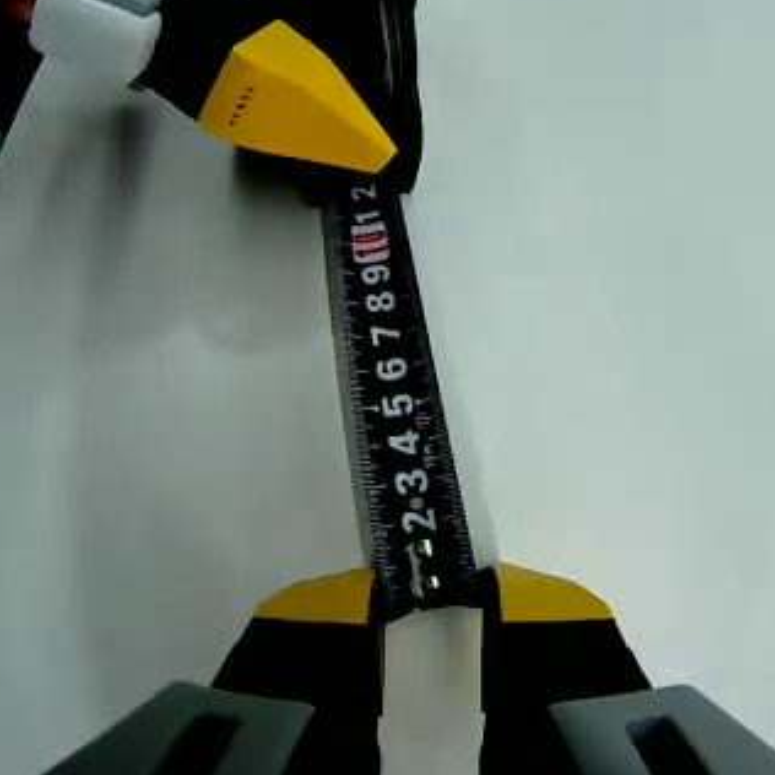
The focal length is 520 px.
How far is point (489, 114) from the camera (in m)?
0.177
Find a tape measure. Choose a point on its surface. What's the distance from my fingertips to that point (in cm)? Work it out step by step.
Where the fingertips would meet: pixel (450, 548), depth ≈ 12.5 cm
Tape measure: pixel (398, 445), depth ≈ 11.4 cm
Ahead = object depth − fingertip depth = 11.4 − 12.5 = -1.1 cm
Right of the fingertips ≈ -1.2 cm
Down from the fingertips ≈ -3.2 cm
Distance = √(ahead² + right² + down²) = √((-1.1)² + (-1.2)² + (-3.2)²) = 3.6 cm
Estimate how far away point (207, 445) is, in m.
0.135
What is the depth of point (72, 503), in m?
0.127
